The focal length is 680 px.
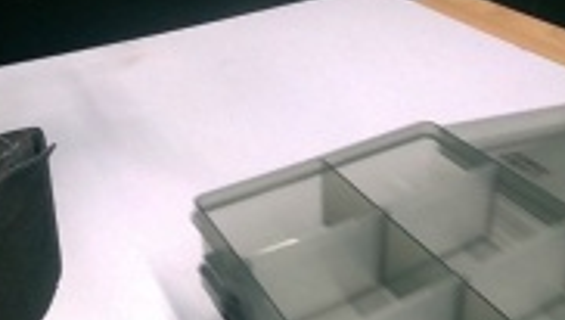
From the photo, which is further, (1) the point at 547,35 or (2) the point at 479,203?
(1) the point at 547,35

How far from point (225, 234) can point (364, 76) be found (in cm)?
22.7

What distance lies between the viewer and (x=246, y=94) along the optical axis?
471mm

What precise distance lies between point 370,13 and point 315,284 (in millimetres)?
373

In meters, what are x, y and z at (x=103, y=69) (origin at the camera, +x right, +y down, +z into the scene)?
(-0.135, -0.069, 0.514)

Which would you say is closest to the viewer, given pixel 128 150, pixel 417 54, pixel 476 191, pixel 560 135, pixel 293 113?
pixel 476 191

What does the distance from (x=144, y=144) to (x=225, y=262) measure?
170 millimetres

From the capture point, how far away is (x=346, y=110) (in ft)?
1.458

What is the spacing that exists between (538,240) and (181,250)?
0.164m

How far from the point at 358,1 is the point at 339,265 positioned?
0.398 meters

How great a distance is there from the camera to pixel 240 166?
0.394m

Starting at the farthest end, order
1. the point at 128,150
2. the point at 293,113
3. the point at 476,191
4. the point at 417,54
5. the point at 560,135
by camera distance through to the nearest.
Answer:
the point at 417,54 > the point at 293,113 > the point at 128,150 > the point at 560,135 > the point at 476,191

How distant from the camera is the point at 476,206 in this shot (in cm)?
31.1

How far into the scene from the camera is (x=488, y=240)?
0.322m

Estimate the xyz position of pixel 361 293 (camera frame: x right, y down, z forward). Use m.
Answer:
(0.035, 0.057, 0.296)

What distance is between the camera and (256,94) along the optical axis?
0.470m

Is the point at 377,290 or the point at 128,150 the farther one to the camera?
the point at 128,150

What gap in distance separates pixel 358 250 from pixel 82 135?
8.78 inches

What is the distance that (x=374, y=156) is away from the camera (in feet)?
1.067

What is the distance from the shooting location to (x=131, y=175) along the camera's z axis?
39.0 centimetres

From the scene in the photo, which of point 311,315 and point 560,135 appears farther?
point 560,135

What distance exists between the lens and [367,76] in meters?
0.489

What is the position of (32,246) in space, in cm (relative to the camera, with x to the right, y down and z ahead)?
(-3.0, 1.0, 8.4)
